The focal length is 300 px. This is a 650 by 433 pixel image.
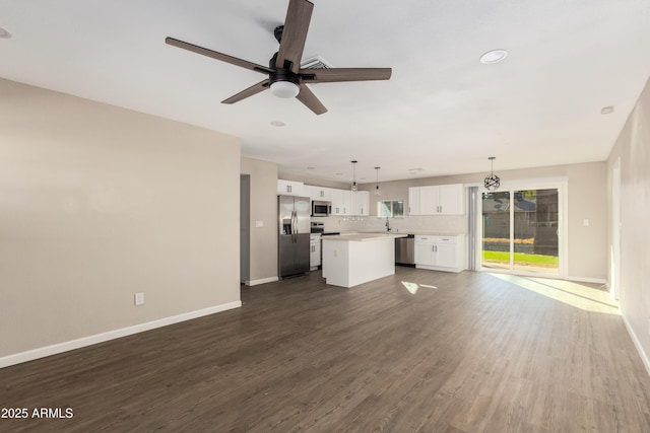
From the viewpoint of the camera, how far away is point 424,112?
3.39m

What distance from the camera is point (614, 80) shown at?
8.58 feet

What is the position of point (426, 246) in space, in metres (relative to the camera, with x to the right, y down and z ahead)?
(2.71, 0.82, 7.94)

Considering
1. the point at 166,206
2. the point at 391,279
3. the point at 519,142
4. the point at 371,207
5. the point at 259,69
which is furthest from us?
the point at 371,207

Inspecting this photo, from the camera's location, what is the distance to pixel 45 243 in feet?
9.62

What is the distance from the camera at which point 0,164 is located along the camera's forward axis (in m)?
2.71

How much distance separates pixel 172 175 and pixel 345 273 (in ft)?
11.5

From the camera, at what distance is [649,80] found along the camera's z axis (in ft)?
8.51

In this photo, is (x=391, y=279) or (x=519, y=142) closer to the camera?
(x=519, y=142)

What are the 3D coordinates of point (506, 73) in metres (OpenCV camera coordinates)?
(1.53, -1.21, 2.50)

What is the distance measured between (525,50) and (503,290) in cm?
469

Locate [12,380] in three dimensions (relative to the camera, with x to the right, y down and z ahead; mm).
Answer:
(-2626, 1383, 2494)

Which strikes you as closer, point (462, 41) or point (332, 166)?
point (462, 41)

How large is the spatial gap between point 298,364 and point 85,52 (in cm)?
313

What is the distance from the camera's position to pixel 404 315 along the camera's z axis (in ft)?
13.5

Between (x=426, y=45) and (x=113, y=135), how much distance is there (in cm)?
338

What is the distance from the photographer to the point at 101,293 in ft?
10.7

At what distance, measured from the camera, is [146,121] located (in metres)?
3.62

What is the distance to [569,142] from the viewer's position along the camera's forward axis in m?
4.65

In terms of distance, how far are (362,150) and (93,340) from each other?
4.52 m

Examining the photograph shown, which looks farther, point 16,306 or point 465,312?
point 465,312

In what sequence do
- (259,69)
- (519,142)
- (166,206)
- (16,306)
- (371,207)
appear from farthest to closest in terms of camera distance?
(371,207) → (519,142) → (166,206) → (16,306) → (259,69)

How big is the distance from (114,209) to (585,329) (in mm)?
5798
